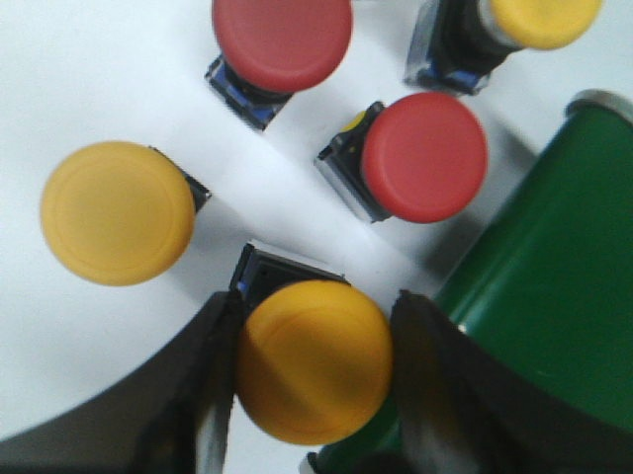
<question>Determine whether the red button at [425, 152] is narrower than 0.09 m. Return a boolean.</question>
<answer>true</answer>
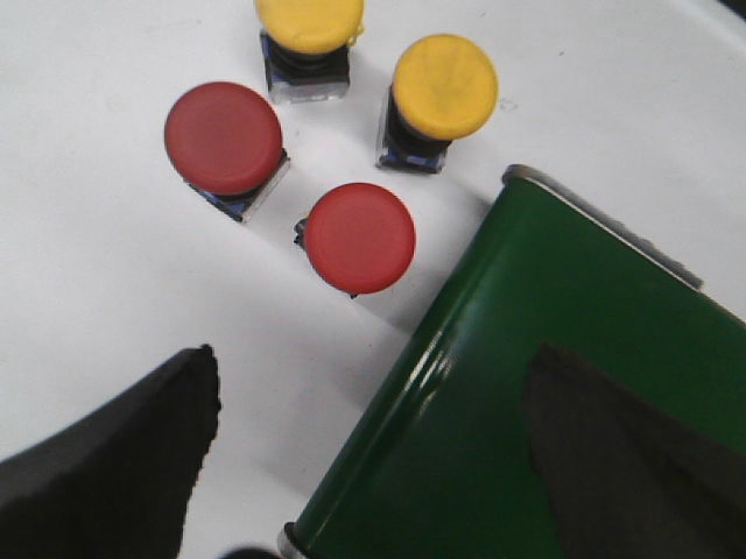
<question>Determine whether the yellow button at [444, 87] is narrower than 0.07 m. Return a boolean.</question>
<answer>true</answer>
